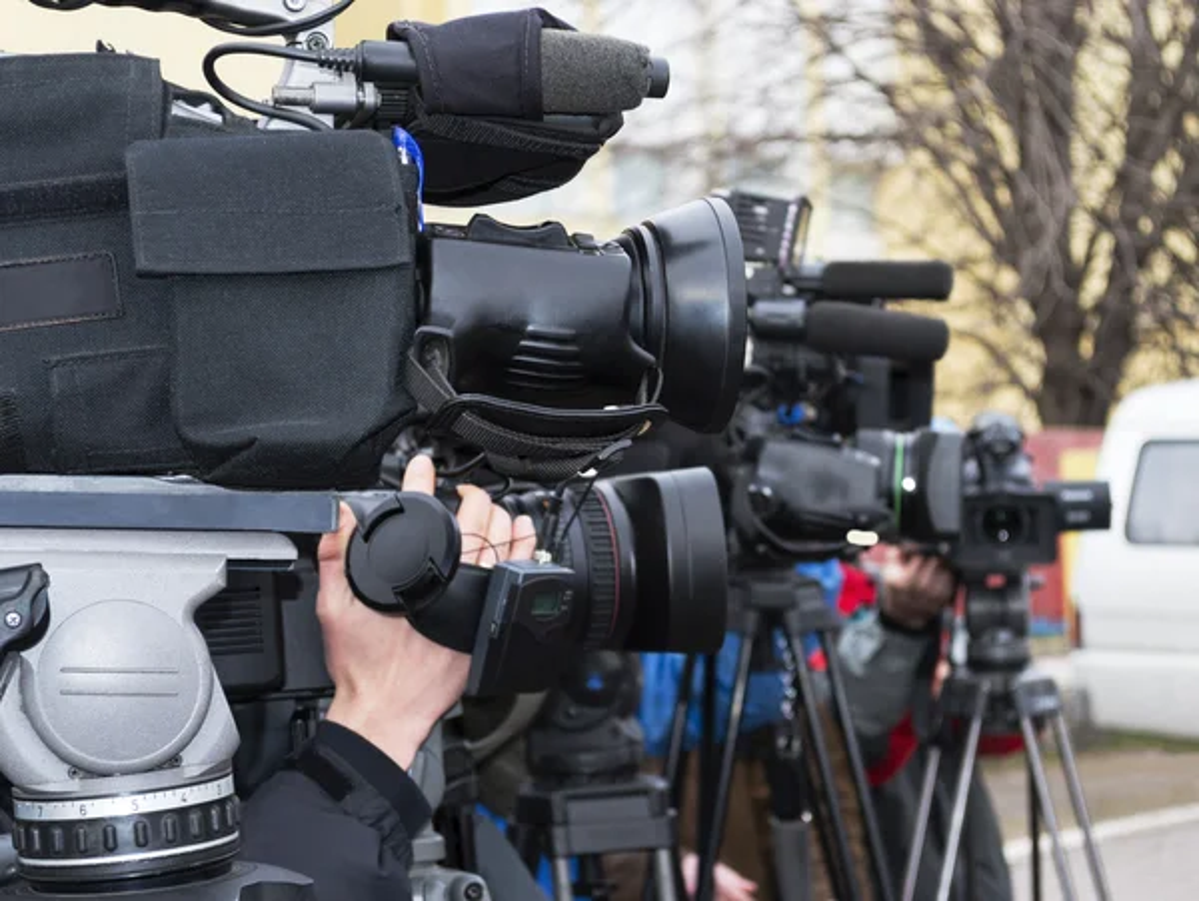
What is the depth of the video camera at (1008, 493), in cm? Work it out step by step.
Edges: (1009, 417), (1009, 577)
True size ≈ 28.8 cm
Size in pixels = 577 - 417 = 160 px
Focal length ≈ 1860 px
Depth = focal length · true size / size in pixels = 1860 · 28.8 / 160 = 334.8 cm
